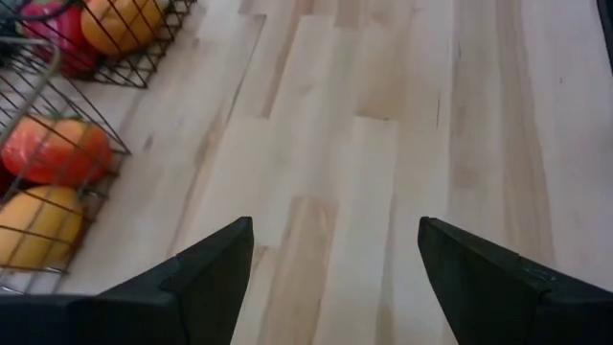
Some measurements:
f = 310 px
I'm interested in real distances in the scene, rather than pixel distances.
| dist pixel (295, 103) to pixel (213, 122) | 9 cm |
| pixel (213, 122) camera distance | 33 cm |
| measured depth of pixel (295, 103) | 33 cm |
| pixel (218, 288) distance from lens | 8 cm |
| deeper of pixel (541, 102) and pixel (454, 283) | pixel (541, 102) |
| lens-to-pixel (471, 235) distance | 9 cm |
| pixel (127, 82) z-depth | 38 cm |
